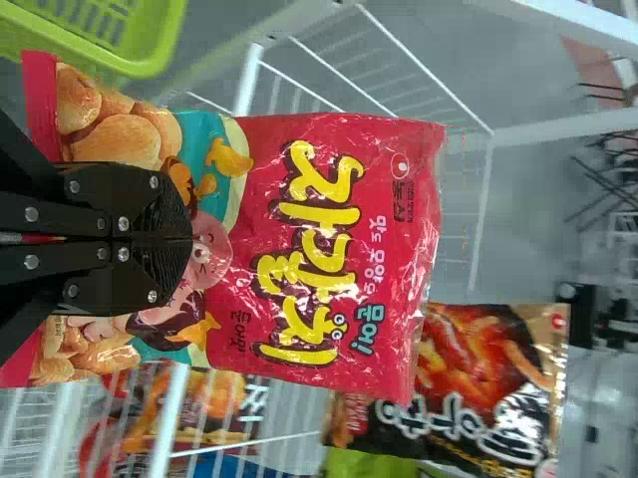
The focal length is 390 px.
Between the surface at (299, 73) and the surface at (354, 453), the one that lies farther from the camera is the surface at (299, 73).
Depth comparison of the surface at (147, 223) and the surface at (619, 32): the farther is the surface at (619, 32).
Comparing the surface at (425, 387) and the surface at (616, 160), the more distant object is the surface at (616, 160).
